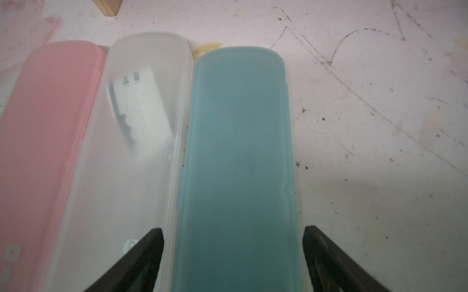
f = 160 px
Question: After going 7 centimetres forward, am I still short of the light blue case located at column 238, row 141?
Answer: No

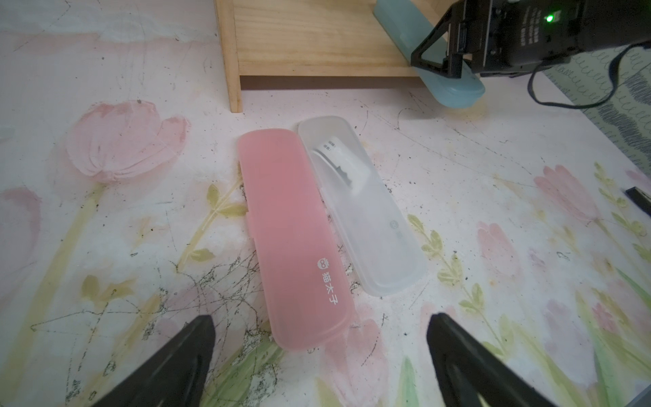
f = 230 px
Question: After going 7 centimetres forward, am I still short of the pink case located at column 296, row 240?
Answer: Yes

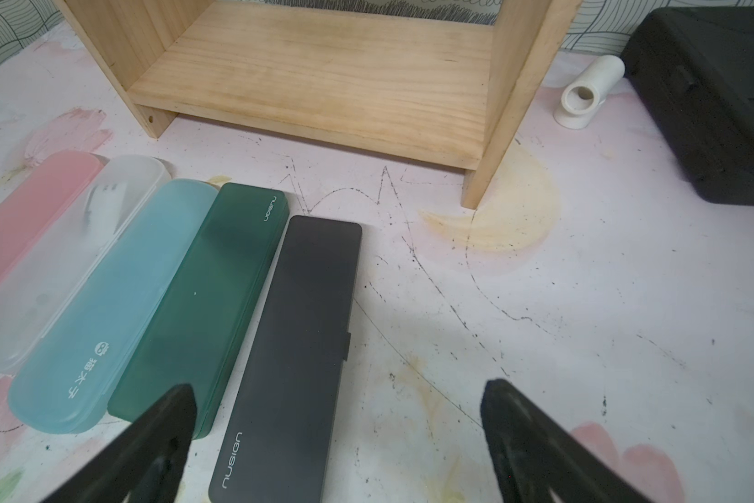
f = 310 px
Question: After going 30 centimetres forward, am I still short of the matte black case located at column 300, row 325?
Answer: No

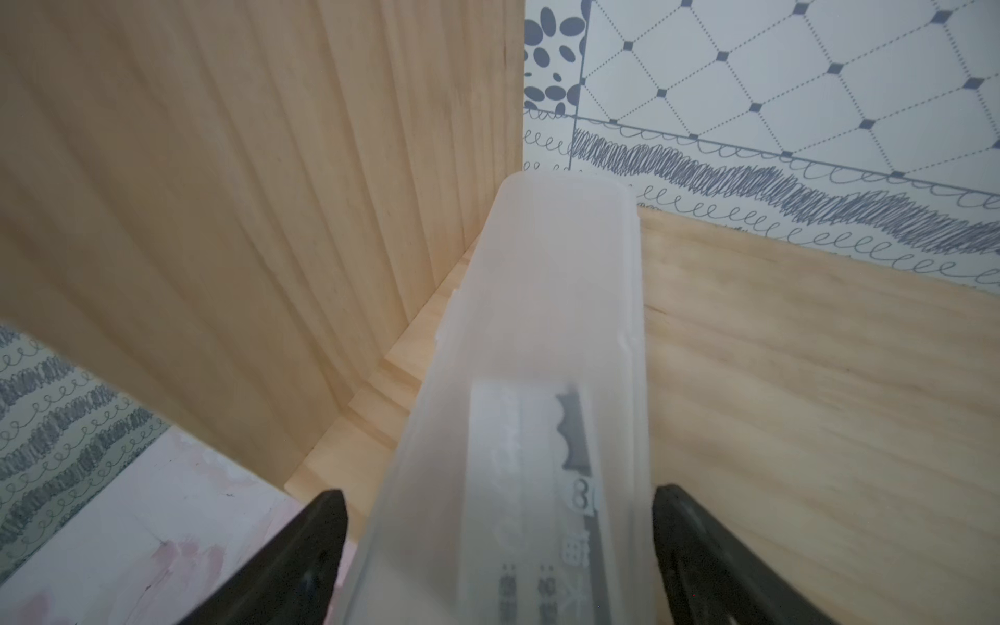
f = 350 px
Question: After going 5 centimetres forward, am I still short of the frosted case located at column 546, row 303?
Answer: Yes

